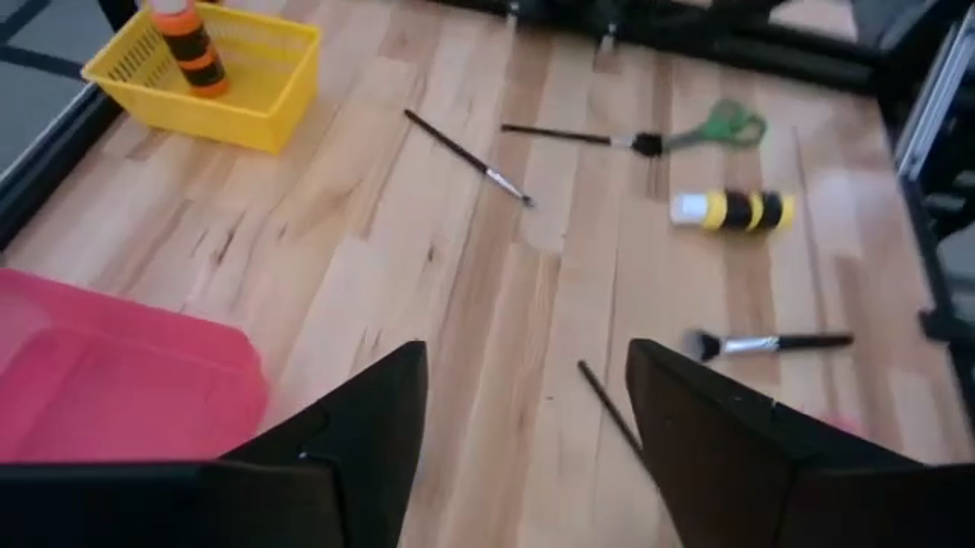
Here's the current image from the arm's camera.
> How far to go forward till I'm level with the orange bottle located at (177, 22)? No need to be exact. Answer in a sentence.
Along the tool axis, the orange bottle located at (177, 22) sits beyond the tool tip by 13in.
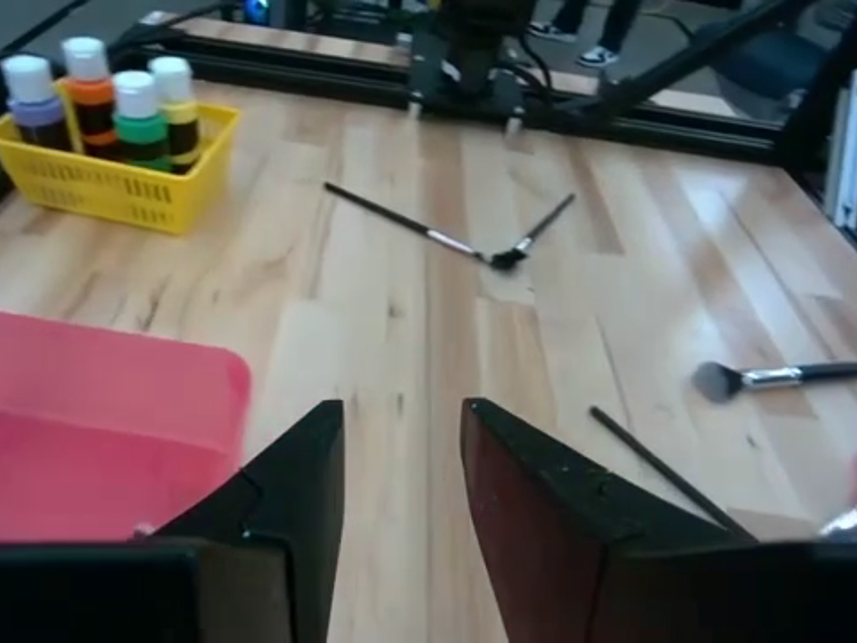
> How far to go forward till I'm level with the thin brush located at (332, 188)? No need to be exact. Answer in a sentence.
Along the tool axis, the thin brush located at (332, 188) sits beyond the tool tip by 16in.
